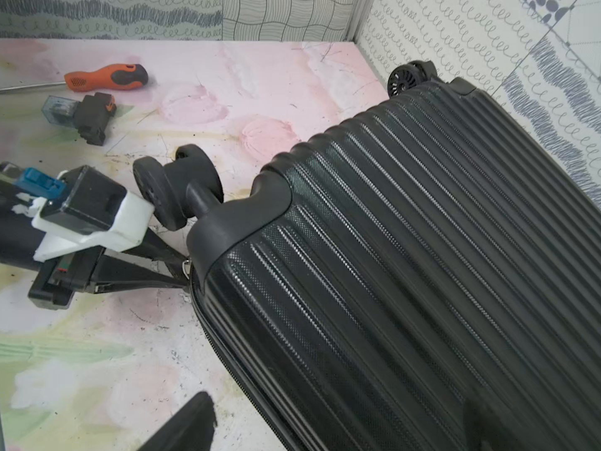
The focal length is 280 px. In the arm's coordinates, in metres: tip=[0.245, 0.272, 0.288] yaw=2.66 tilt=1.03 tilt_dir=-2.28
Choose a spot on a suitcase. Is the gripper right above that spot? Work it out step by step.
Suitcase: at (423, 295)
Spot straight below the gripper: (292, 409)
Offset right in the picture ~ 0.079 m
Offset up in the picture ~ 0.063 m
Picture right, in the arm's axes = (cos(yaw), sin(yaw)) = (cos(2.66), sin(2.66)) = (-0.886, 0.463)
Picture up, in the arm's axes = (-sin(yaw), cos(yaw)) = (-0.463, -0.886)
Move = offset right * picture right + offset up * picture up = 0.079 * (-0.886, 0.463) + 0.063 * (-0.463, -0.886) = (-0.099, -0.019) m
Target = tip + move = (0.245, 0.272) + (-0.099, -0.019) = (0.146, 0.253) m
Length of the move = sqrt((-0.099)**2 + (-0.019)**2) = 0.101 m
Lined up (within 0.02 m)? 0.101 >= 0.02, so no
